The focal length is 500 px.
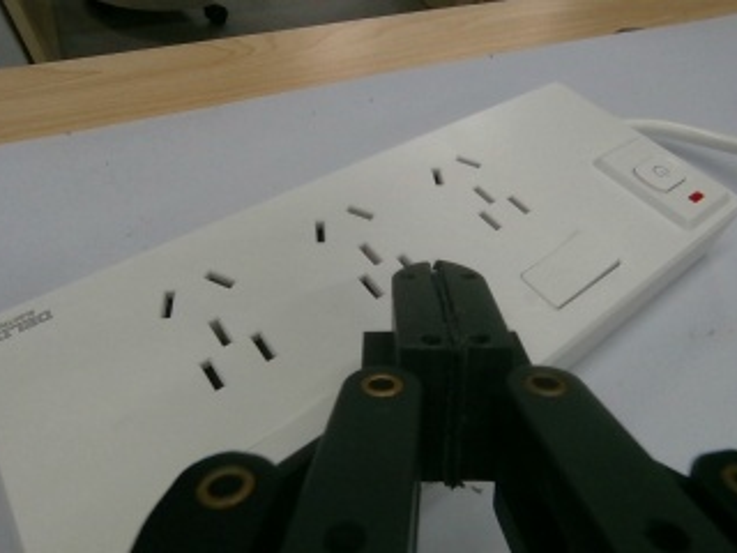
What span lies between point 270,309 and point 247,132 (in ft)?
0.359

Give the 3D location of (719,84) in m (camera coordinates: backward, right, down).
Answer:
(-0.258, 0.186, -0.102)

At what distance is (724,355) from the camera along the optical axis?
153 mm

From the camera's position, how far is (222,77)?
0.269m

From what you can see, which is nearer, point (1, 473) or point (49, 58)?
point (1, 473)

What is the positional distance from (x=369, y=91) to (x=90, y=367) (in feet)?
0.558

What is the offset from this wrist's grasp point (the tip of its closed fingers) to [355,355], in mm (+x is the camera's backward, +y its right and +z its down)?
(-4, -16, 11)

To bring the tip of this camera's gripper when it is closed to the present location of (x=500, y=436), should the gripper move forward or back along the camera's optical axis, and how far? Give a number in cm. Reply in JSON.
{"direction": "back", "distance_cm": 3.7}

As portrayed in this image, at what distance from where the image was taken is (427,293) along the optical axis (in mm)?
93

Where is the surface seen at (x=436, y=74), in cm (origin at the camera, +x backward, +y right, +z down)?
(-24.2, 3.3, -9.8)

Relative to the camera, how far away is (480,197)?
154 mm

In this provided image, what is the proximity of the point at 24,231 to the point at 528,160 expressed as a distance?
0.170m

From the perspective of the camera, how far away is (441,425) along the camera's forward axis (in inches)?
3.16

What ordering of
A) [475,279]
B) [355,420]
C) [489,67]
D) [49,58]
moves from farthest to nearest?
[49,58], [489,67], [475,279], [355,420]

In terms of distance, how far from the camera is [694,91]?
25.1 cm

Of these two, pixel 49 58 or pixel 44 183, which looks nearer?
pixel 44 183

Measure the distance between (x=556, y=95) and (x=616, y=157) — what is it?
0.040 metres

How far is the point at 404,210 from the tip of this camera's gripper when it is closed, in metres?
0.045

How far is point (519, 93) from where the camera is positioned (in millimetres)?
238

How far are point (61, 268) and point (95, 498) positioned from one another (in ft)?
0.294

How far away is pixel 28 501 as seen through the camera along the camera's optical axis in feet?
0.311

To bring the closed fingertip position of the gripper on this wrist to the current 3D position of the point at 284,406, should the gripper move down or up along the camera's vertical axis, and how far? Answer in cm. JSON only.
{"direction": "down", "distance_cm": 2.1}

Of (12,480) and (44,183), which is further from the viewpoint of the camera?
(44,183)

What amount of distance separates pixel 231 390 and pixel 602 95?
0.226 meters

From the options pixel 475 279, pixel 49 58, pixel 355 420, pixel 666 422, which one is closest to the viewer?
pixel 355 420

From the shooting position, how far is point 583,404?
0.067m

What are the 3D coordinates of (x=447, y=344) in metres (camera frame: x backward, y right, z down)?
(-0.079, 0.013, 0.011)
